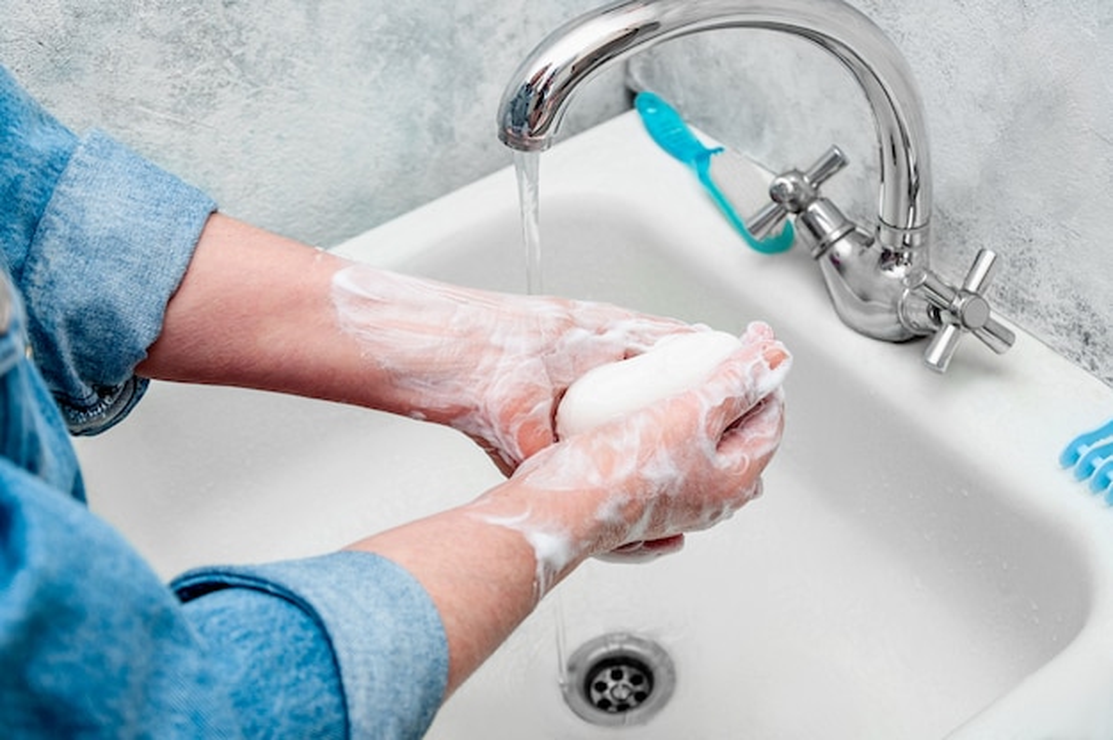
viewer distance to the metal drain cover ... 42 inches.
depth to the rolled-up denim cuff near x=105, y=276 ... 33 inches.
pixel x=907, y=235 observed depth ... 38 inches.
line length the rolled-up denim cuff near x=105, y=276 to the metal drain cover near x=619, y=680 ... 16 inches.
